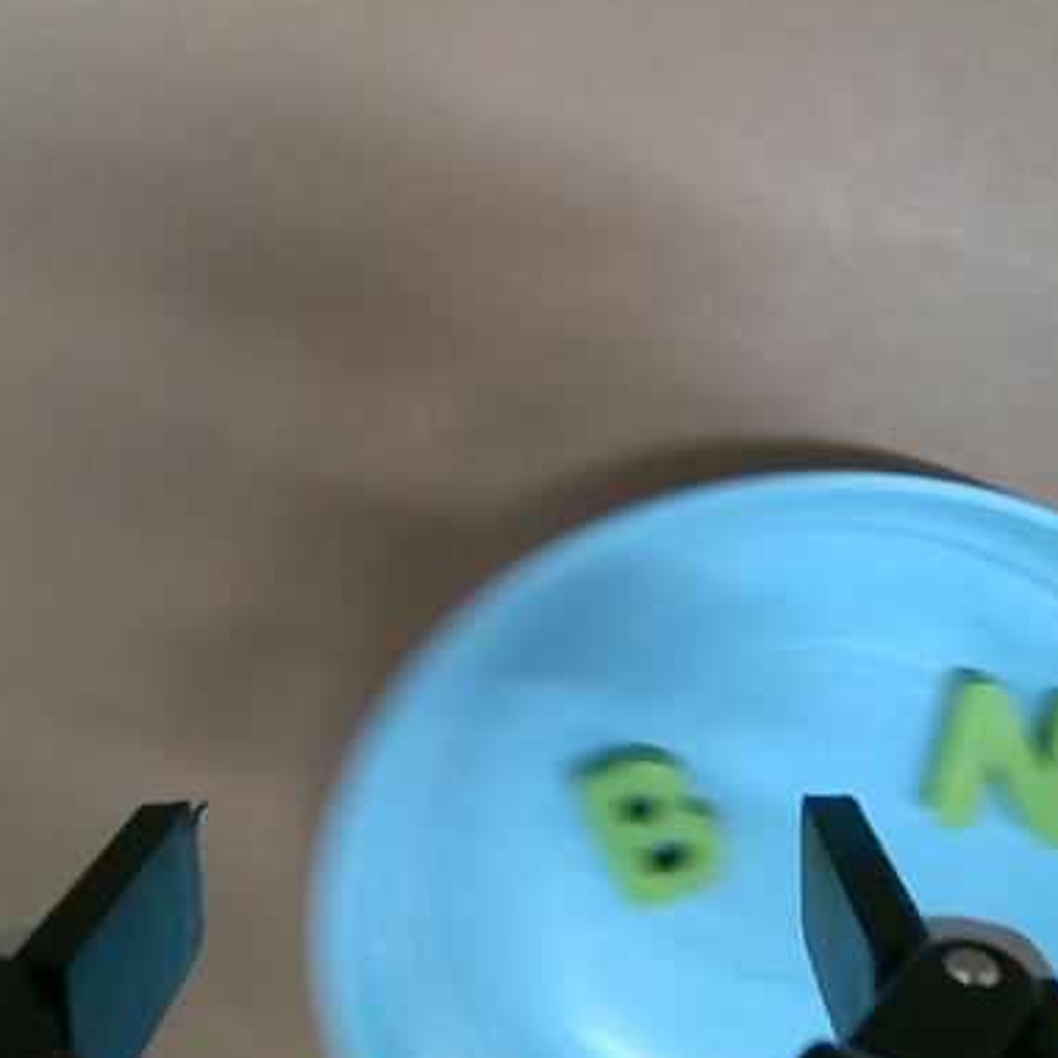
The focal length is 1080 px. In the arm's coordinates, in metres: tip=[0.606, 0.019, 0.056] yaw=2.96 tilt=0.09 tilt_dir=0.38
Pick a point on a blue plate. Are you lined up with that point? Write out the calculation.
Blue plate: at (776, 634)
Going straight down, the gripper lands at: (532, 694)
Offset right in the image ~ 0.048 m
Offset up in the image ~ 0.011 m
Image right, in the arm's axes = (cos(yaw), sin(yaw)) = (cos(2.96), sin(2.96)) = (-0.984, 0.181)
Image up, in the arm's axes = (-sin(yaw), cos(yaw)) = (-0.181, -0.984)
Move = offset right * image right + offset up * image up = 0.048 * (-0.984, 0.181) + 0.011 * (-0.181, -0.984) = (-0.049, -0.002) m
Target = tip + move = (0.606, 0.019) + (-0.049, -0.002) = (0.557, 0.017) m
Length of the move = sqrt((-0.049)**2 + (-0.002)**2) = 0.049 m
Lined up (within 0.02 m)? 0.049 >= 0.02, so no
